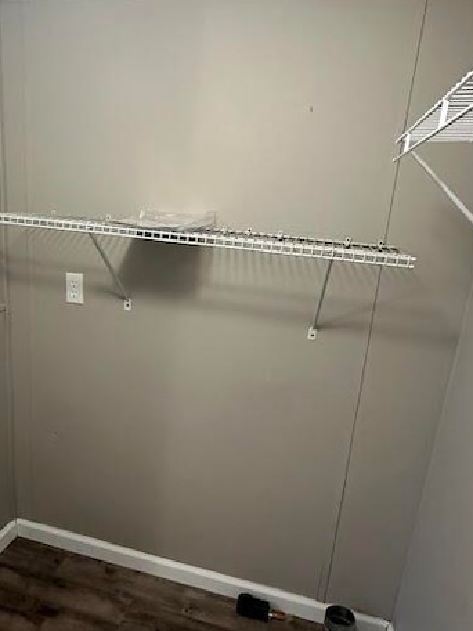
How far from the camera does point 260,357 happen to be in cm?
182

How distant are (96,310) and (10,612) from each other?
1.32 m

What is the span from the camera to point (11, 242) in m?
1.88

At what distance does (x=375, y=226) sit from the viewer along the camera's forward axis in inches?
65.8

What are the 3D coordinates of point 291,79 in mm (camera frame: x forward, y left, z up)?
(1619, -166, 776)

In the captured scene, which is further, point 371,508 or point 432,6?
point 371,508

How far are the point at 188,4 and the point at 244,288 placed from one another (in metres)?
0.98

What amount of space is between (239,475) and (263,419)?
0.91 ft

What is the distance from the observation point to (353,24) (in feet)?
5.13

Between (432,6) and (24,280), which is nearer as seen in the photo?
(432,6)

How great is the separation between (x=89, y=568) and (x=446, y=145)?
227 cm

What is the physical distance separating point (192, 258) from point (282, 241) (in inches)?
16.1

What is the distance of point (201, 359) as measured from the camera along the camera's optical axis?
1.86 meters

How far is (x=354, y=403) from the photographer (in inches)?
70.7

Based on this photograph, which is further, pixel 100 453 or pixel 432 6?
pixel 100 453

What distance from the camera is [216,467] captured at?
1942mm

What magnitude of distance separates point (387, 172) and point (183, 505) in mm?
1554

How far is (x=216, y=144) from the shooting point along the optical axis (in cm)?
169

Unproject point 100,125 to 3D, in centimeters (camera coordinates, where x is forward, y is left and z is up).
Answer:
(175, 53, 71)

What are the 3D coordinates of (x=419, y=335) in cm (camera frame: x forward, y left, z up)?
(172, -63, -8)

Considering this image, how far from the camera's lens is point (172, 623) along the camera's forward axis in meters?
1.88
